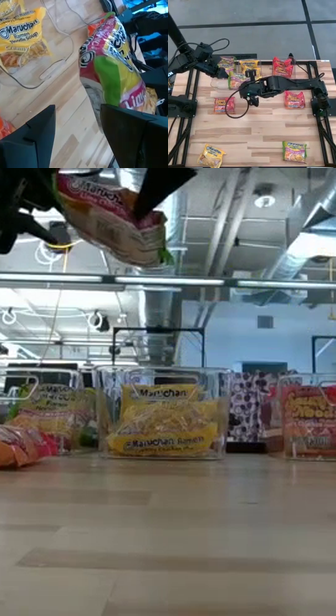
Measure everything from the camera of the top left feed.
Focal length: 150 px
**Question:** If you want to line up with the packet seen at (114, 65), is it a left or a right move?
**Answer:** Right.

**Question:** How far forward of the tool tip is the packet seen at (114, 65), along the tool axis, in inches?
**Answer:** Roughly 0.5 in.

